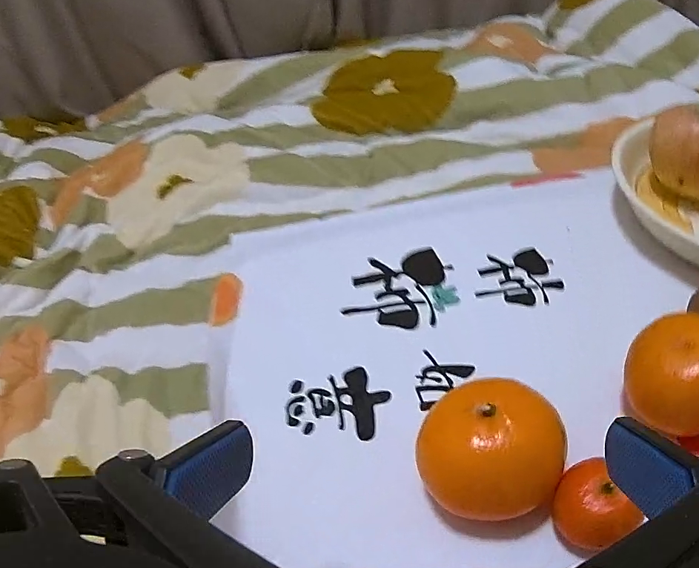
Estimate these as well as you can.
Question: the cloth @ x=511, y=259 vs the surface at x=76, y=359, which is further away
Answer: the surface at x=76, y=359

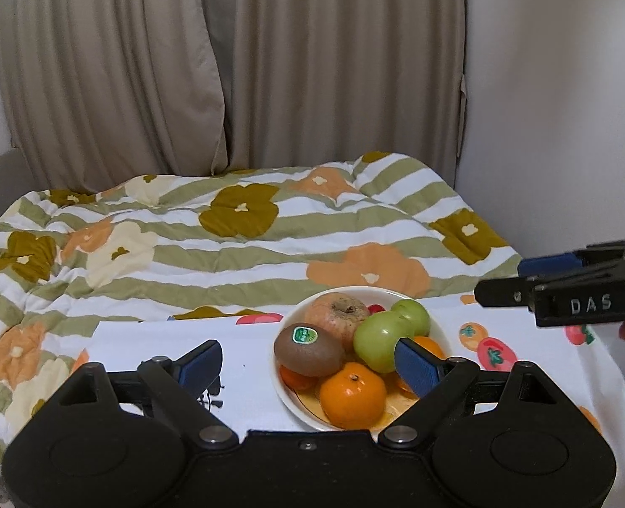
Question: the surface at x=94, y=188 vs the reddish apple @ x=340, y=317, which is further away
Answer: the surface at x=94, y=188

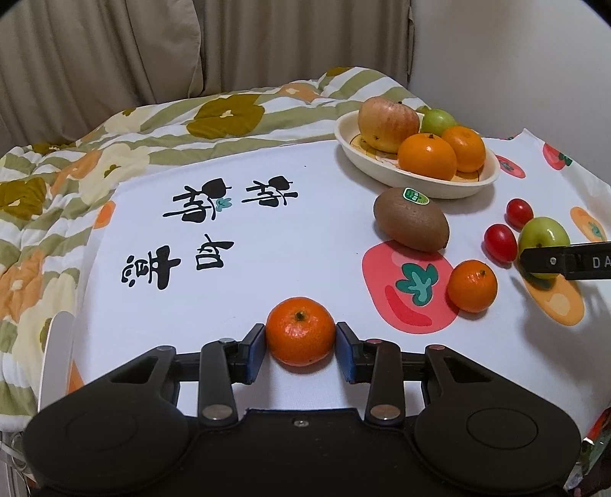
Question: the surface at x=325, y=187 vs the white printed tablecloth @ x=267, y=249, which is further away
Answer: the surface at x=325, y=187

